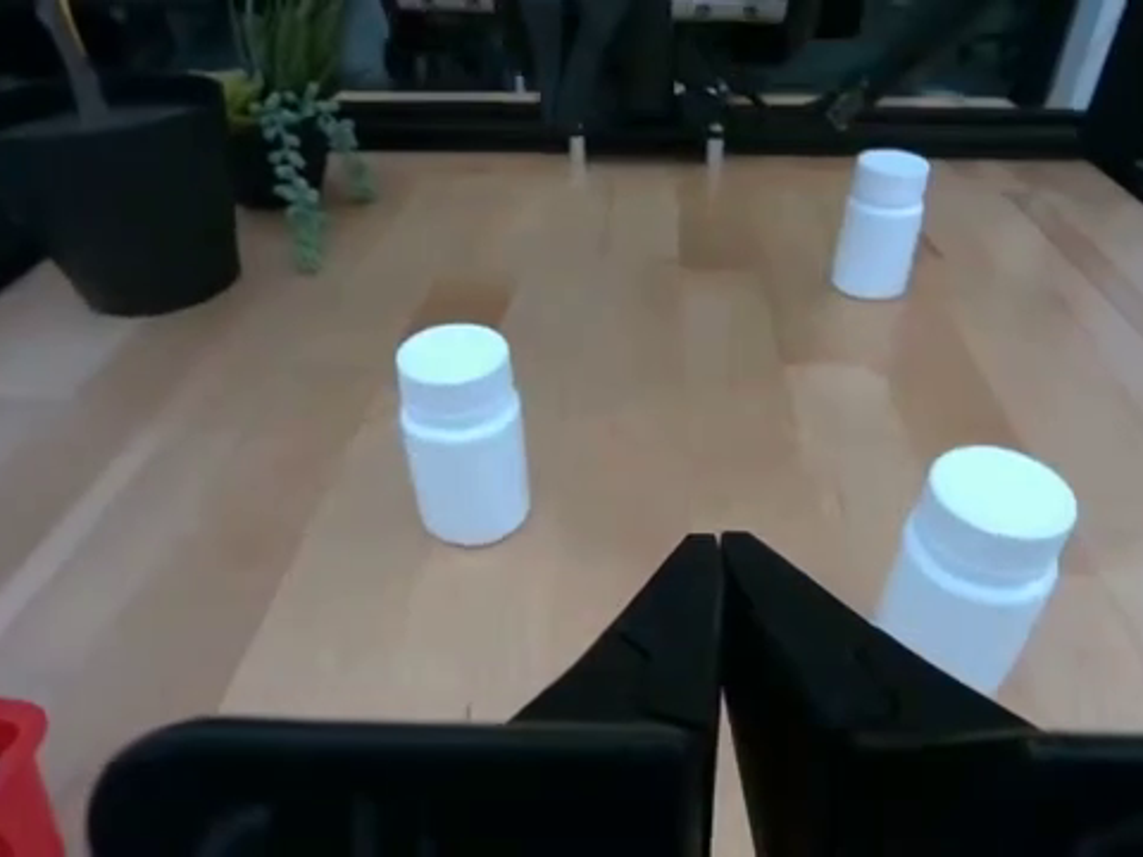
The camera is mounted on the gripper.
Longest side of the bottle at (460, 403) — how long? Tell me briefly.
close to 7.7 centimetres

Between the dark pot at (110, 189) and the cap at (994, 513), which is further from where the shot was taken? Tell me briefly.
Farther: the dark pot

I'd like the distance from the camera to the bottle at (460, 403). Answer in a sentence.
Its depth is about 23.6 centimetres.

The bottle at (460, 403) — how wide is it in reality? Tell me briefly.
3.9 centimetres wide.

